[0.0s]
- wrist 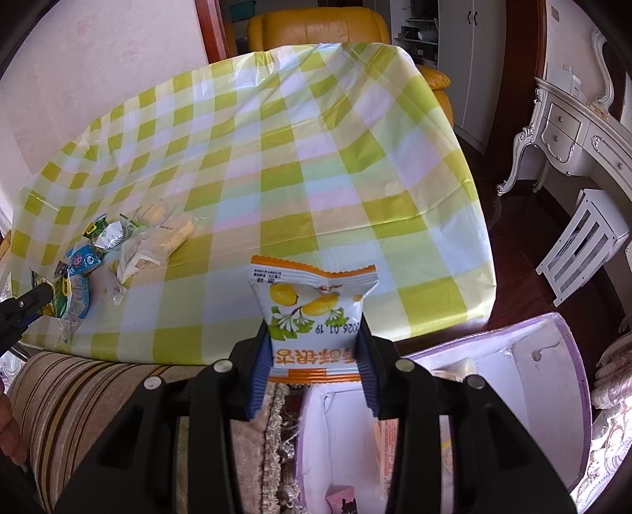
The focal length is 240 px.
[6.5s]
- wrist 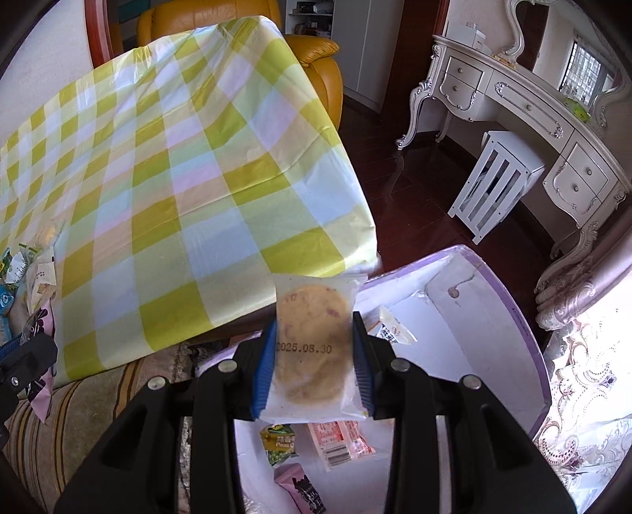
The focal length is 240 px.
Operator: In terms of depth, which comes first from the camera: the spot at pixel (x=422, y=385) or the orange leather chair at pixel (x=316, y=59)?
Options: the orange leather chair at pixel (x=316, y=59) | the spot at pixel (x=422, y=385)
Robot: the spot at pixel (x=422, y=385)
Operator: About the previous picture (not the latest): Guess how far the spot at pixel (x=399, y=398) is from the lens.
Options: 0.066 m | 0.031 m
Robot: 0.066 m
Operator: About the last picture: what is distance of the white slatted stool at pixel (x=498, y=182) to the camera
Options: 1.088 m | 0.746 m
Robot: 0.746 m
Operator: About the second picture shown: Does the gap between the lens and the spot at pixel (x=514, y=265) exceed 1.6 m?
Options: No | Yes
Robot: No
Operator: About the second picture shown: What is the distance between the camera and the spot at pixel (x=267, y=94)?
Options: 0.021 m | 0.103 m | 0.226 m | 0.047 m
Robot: 0.226 m
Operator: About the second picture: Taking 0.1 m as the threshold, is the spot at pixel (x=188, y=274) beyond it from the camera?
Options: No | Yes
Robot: Yes
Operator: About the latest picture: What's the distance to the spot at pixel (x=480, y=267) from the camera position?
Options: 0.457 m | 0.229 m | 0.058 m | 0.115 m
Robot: 0.229 m
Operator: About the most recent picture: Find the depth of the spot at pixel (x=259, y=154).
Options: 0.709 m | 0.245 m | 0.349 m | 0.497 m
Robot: 0.245 m
